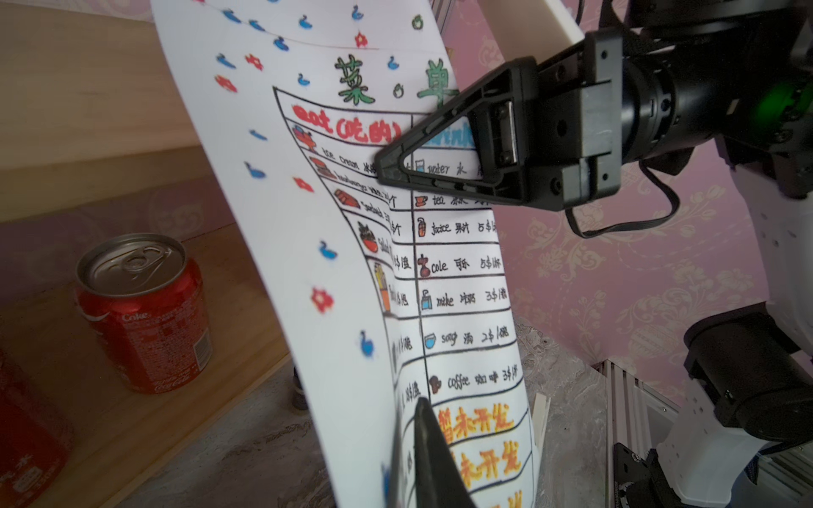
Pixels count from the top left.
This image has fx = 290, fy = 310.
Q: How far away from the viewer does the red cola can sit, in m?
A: 0.176 metres
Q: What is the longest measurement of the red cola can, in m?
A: 0.119 metres
